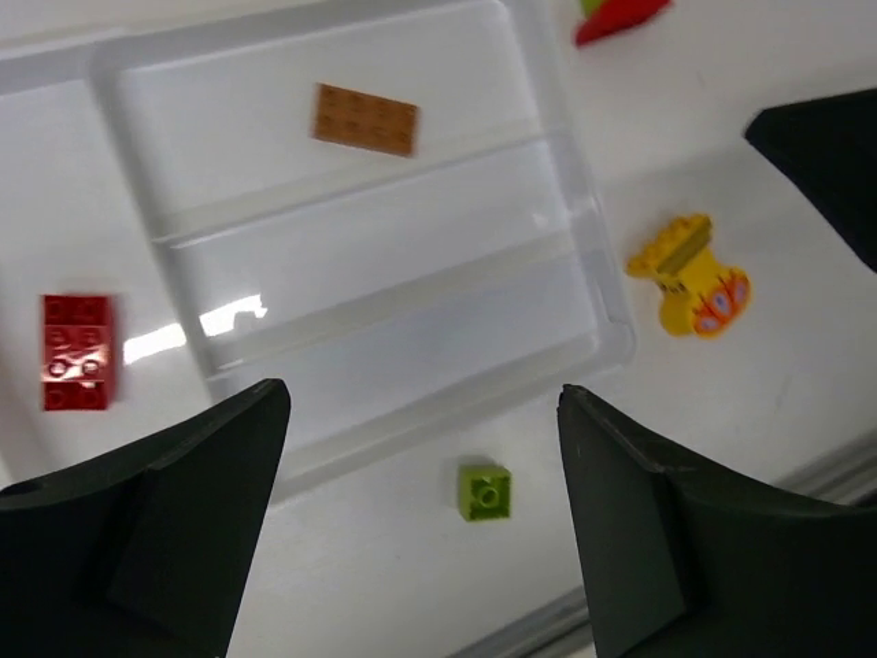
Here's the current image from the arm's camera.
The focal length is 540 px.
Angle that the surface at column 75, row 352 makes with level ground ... 2°
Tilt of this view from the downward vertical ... 16°
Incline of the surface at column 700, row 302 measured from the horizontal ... 5°
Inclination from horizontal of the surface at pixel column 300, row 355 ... 2°
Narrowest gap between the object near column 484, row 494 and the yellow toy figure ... 16.3 cm
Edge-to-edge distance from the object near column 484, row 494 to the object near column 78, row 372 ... 21.8 cm
